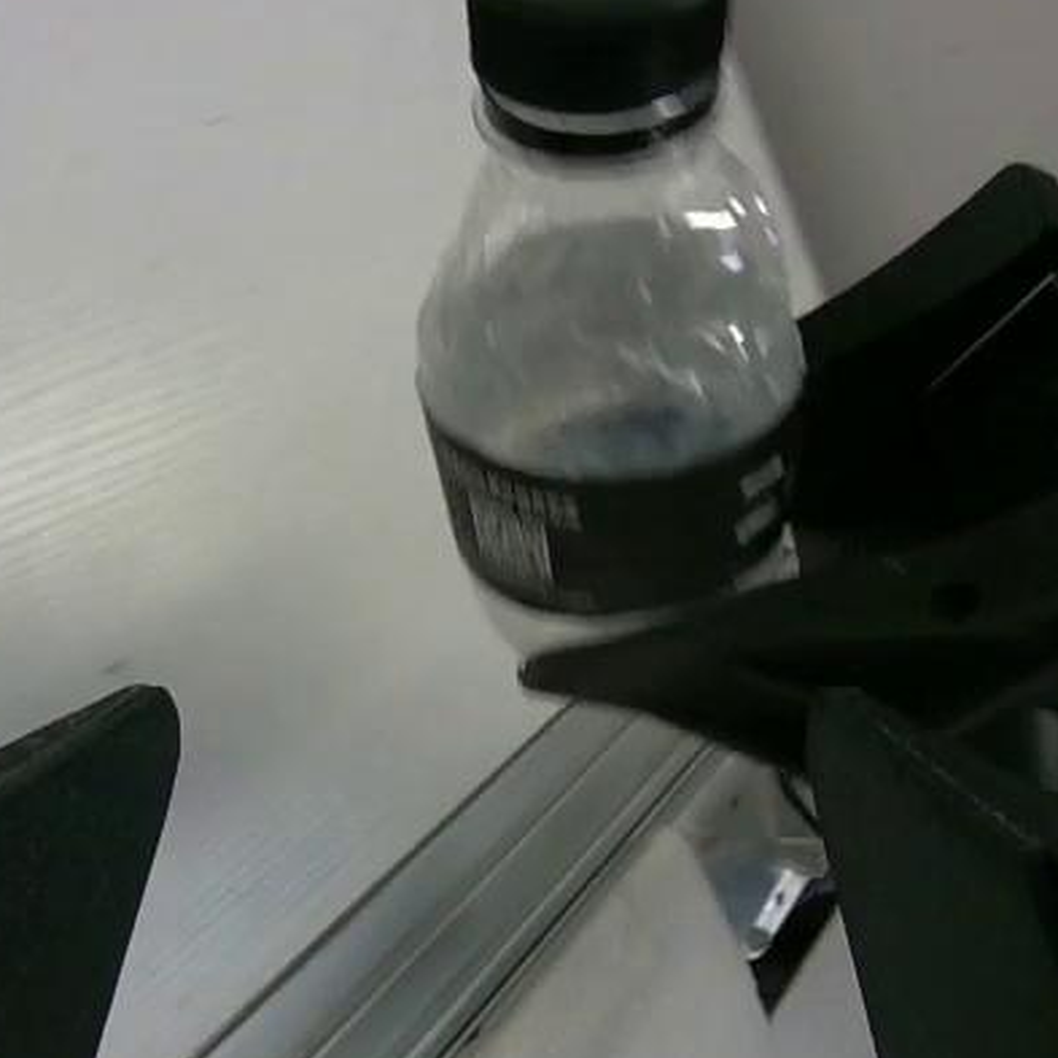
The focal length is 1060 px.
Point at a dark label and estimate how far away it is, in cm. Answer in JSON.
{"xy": [650, 539], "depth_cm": 18.1}
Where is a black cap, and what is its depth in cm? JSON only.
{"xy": [590, 25], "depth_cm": 14.3}
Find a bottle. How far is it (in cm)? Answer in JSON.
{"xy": [609, 378], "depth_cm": 16.2}
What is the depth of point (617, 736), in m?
0.49
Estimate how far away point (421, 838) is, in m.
0.40
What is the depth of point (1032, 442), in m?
0.21
